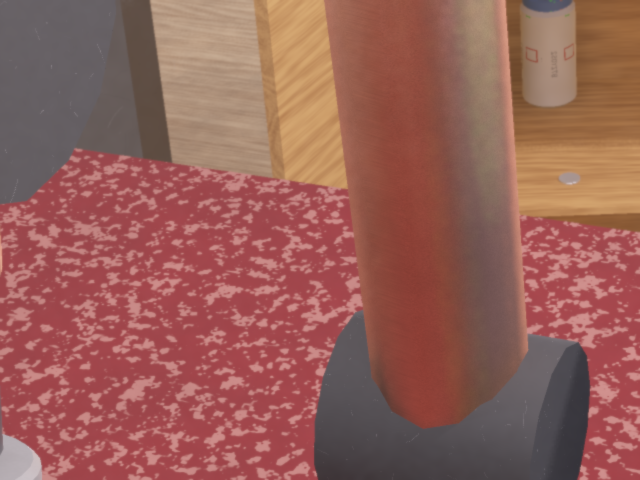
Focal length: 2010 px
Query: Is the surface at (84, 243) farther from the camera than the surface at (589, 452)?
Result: yes
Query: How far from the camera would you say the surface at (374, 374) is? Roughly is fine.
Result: 87 centimeters
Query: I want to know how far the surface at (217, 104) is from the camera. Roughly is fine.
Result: 318 centimeters
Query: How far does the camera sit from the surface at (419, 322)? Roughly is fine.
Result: 83 centimeters
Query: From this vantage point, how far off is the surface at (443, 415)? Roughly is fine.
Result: 85 centimeters
